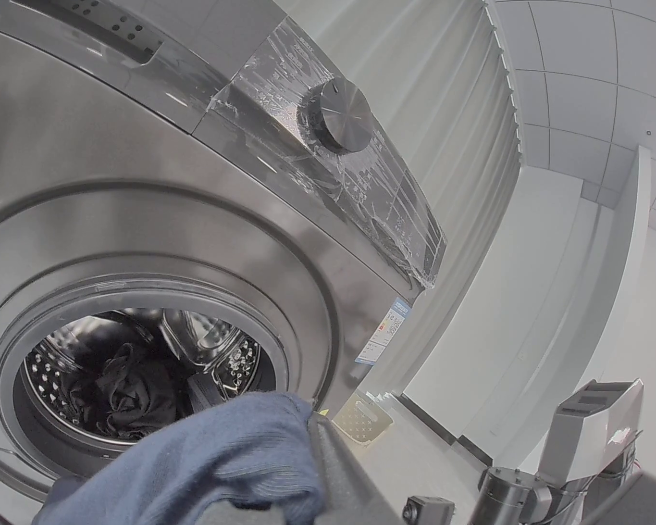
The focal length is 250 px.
- Point (334,77): less than 92 millimetres from camera? Return a boolean.
- False
- Point (480,296): less than 1000 millimetres from camera? Return a boolean.
- False
- Point (319,100): less than 400 millimetres from camera? Return a boolean.
- True
